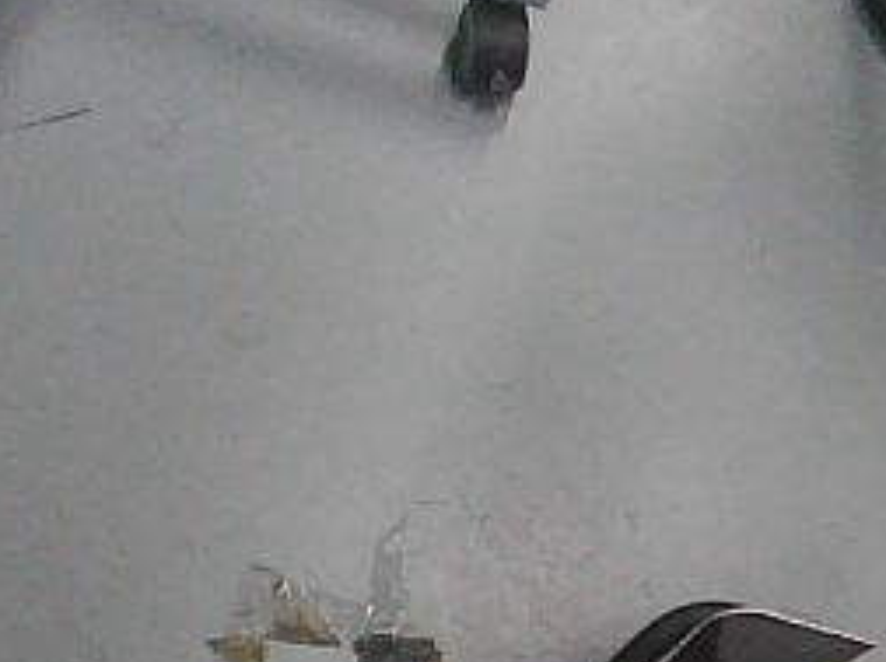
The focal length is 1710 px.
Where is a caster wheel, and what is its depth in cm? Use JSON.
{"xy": [492, 36], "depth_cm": 109.3}
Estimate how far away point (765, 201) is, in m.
1.173
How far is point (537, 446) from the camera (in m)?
1.090
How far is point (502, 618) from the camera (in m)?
1.058
